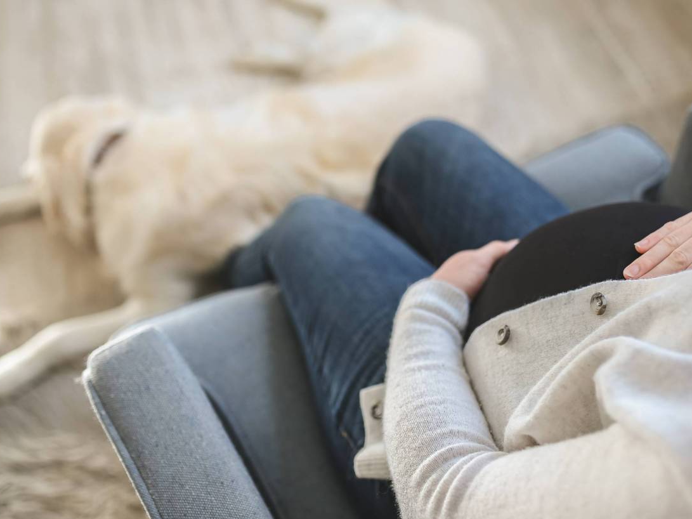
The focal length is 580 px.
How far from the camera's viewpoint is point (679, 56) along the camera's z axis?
1816 mm

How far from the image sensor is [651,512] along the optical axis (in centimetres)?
37

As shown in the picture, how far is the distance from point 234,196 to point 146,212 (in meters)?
0.19

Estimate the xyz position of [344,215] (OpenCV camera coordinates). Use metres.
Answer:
(0.00, -0.08, 1.03)

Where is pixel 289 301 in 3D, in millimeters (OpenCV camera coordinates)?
(-91, 68, 949)

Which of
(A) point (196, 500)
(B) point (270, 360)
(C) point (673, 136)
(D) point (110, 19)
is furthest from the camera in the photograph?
(D) point (110, 19)

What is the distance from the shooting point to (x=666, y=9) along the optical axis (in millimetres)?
1940

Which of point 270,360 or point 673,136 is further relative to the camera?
point 673,136

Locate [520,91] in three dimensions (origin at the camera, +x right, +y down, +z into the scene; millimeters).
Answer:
(543, -524, 1789)

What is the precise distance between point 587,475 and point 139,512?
92 cm

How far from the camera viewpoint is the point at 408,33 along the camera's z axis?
64.2 inches

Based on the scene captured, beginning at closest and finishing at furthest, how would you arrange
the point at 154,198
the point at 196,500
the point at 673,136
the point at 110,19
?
the point at 196,500 → the point at 154,198 → the point at 673,136 → the point at 110,19

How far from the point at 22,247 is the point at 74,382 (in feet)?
1.46

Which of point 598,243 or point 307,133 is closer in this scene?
point 598,243

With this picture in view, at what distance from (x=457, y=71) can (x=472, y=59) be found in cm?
8

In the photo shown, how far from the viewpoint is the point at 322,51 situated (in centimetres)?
181

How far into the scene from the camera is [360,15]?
1.84 meters

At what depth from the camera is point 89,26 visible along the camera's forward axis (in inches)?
75.9

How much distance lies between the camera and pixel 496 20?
1951 mm

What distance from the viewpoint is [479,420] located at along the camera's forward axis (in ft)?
2.00

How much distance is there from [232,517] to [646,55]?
73.5 inches

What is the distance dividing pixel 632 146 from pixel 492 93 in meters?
0.73

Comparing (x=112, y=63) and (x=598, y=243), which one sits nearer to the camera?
(x=598, y=243)
